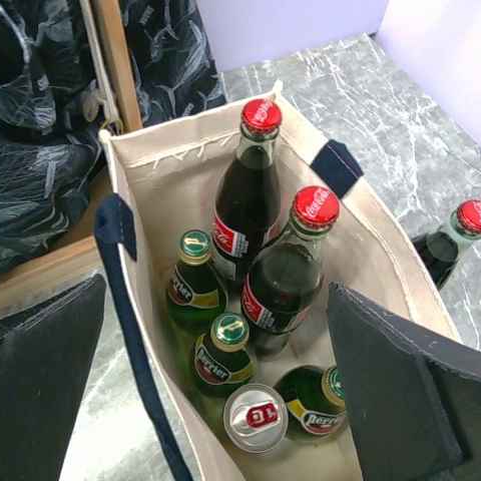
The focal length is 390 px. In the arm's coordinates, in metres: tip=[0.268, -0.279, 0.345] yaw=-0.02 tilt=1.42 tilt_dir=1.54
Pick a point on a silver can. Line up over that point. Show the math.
Silver can: at (255, 417)
Going straight down, the gripper lands at: (199, 407)
Offset right in the image ≈ 0.043 m
Offset up in the image ≈ -0.020 m
Image right, in the arm's axes = (cos(yaw), sin(yaw)) = (cos(-0.02), sin(-0.02)) = (1.000, -0.020)
Image up, in the arm's axes = (-sin(yaw), cos(yaw)) = (0.020, 1.000)
Move = offset right * image right + offset up * image up = 0.043 * (1.000, -0.020) + (-0.020) * (0.020, 1.000) = (0.043, -0.021) m
Target = tip + move = (0.268, -0.279) + (0.043, -0.021) = (0.311, -0.300) m
Length of the move = sqrt(0.043^2 + (-0.021)^2) = 0.048 m
Already lined up (within 0.02 m)? 0.048 >= 0.02, so no
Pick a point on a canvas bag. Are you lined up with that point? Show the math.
Canvas bag: at (165, 161)
Going straight down, the gripper lands at: (199, 407)
Offset right in the image ≈ -0.039 m
Offset up in the image ≈ 0.152 m
Image right, in the arm's axes = (cos(yaw), sin(yaw)) = (cos(-0.02), sin(-0.02)) = (1.000, -0.020)
Image up, in the arm's axes = (-sin(yaw), cos(yaw)) = (0.020, 1.000)
Move = offset right * image right + offset up * image up = -0.039 * (1.000, -0.020) + 0.152 * (0.020, 1.000) = (-0.036, 0.153) m
Target = tip + move = (0.268, -0.279) + (-0.036, 0.153) = (0.232, -0.126) m
Length of the move = sqrt((-0.036)^2 + 0.153^2) = 0.157 m
Lined up (within 0.02 m)? 0.157 >= 0.02, so no
